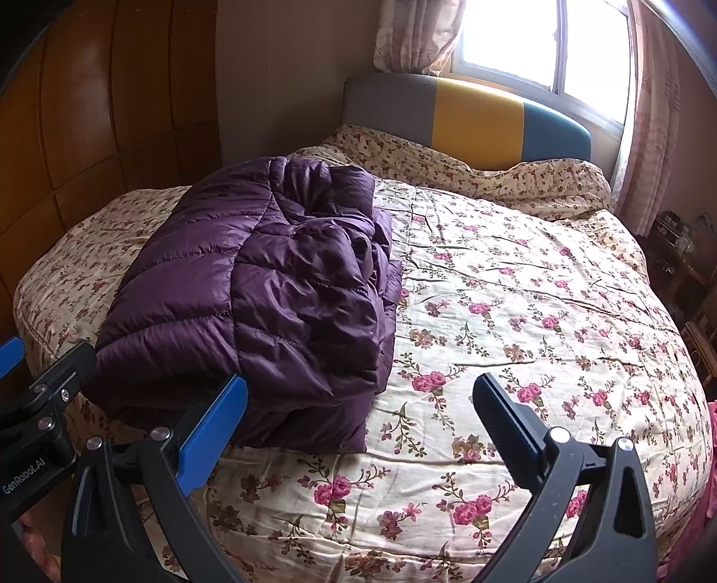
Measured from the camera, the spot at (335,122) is 123 cm away.
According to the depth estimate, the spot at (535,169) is 88 cm from the camera.
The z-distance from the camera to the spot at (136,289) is 13 cm.
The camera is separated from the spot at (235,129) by 128 cm.
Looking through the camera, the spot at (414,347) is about 25 cm away.
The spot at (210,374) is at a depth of 11 cm.
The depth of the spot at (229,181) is 25 cm.
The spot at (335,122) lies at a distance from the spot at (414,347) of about 140 cm.
